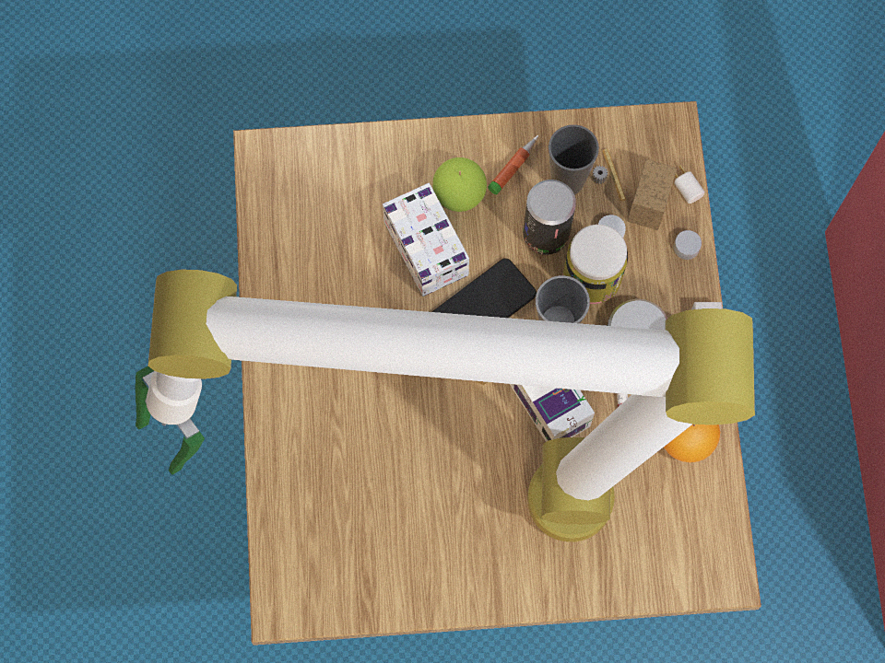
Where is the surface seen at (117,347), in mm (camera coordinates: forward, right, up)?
(2975, -570, -28)

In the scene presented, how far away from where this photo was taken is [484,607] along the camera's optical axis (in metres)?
2.231

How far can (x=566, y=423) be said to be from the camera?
223.3cm

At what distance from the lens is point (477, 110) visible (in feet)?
10.228

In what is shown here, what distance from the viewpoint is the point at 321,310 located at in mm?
1750

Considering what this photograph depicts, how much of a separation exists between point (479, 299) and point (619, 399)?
0.778ft

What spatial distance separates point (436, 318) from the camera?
5.651ft

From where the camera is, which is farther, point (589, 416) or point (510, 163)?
point (510, 163)

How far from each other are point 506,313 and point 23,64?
1.266m

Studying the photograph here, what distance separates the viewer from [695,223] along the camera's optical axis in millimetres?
2399

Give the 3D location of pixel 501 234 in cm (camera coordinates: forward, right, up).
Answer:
(239.4, 8.3, 13.7)

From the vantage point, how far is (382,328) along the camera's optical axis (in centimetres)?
172.4

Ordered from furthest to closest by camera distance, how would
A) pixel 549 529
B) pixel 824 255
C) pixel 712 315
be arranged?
pixel 824 255 → pixel 549 529 → pixel 712 315

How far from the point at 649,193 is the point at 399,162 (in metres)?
0.362

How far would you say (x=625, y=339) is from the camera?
5.481 ft

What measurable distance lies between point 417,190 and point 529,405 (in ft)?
1.107

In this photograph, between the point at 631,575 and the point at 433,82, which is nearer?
the point at 631,575
